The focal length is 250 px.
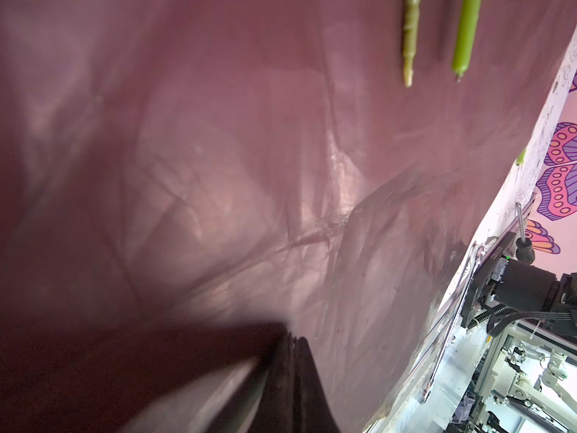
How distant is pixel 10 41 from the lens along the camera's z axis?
34 millimetres

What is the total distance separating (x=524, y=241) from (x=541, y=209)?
5.25 inches

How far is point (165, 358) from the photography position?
64mm

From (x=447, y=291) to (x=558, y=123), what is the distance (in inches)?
19.51

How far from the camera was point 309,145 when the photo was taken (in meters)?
0.069

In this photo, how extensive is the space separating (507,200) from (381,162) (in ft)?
1.159

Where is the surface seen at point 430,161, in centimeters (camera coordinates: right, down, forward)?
(6.9, -2.5, 11.9)

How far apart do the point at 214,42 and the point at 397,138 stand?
0.238 feet

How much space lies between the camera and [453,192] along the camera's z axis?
0.525 feet

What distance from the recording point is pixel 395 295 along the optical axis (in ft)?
0.501

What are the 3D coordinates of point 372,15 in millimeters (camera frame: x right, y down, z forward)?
(23, -52, 67)

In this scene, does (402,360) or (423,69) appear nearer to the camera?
(423,69)

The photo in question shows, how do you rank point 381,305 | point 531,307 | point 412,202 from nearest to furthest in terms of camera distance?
point 412,202 → point 381,305 → point 531,307

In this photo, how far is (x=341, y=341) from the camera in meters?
0.126

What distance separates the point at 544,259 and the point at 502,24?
65.9 cm

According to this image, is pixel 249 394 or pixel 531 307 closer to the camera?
pixel 249 394

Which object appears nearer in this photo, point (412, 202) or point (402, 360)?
point (412, 202)

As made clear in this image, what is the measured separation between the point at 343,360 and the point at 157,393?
9.8 centimetres

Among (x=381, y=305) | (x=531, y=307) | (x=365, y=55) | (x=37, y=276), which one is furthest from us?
(x=531, y=307)

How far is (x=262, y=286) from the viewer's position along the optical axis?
0.078m

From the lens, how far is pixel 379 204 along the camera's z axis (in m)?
0.104

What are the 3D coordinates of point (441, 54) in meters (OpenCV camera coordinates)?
(0.059, -0.058, 0.093)

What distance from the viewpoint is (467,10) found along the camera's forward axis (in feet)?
0.277
